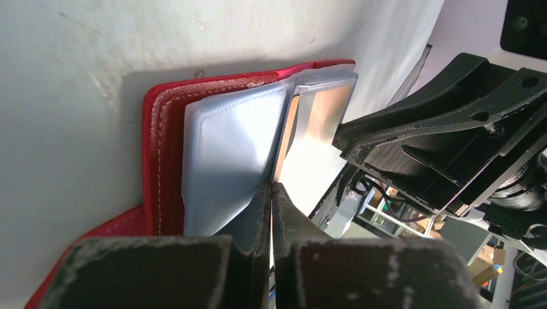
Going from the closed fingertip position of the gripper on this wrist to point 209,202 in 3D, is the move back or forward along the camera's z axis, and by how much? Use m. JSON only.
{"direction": "back", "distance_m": 0.039}

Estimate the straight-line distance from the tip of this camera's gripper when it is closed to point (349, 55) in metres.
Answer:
0.113

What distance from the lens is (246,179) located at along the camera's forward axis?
0.127m

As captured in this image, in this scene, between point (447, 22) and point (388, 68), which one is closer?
point (388, 68)

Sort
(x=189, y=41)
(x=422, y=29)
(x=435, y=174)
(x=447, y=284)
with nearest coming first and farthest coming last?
(x=447, y=284) → (x=189, y=41) → (x=435, y=174) → (x=422, y=29)

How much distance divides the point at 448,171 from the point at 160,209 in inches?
7.03

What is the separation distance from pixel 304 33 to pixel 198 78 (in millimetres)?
64

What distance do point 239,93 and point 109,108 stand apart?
4.4 cm

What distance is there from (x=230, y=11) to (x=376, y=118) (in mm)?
125

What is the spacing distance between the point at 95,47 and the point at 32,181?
0.032 metres

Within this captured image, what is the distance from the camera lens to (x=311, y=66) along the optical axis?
0.146 m

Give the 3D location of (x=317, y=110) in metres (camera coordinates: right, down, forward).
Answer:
(0.024, -0.026, 0.156)

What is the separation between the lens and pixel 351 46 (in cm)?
18.7

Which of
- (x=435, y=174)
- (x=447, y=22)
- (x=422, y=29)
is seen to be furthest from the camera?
(x=447, y=22)

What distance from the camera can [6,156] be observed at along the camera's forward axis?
5.4 cm

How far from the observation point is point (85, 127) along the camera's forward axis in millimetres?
64

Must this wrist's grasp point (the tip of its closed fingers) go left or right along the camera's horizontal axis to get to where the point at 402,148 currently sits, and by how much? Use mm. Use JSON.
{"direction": "right", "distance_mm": 79}

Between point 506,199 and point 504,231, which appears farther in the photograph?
point 504,231

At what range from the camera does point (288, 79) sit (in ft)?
0.412

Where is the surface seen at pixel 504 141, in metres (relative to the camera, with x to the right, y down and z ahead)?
(0.139, -0.009, 0.166)

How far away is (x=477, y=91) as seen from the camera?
7.54 inches

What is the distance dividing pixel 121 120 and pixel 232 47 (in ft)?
0.141

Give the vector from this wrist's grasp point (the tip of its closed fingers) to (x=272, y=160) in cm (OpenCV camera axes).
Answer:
(0.0, -1.5, -1.0)

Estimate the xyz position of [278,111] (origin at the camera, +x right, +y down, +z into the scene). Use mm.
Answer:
(2, -20, 123)

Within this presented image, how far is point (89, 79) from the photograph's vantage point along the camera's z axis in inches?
2.37

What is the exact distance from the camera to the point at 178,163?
92mm

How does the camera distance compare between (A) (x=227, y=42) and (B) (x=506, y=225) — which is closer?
(A) (x=227, y=42)
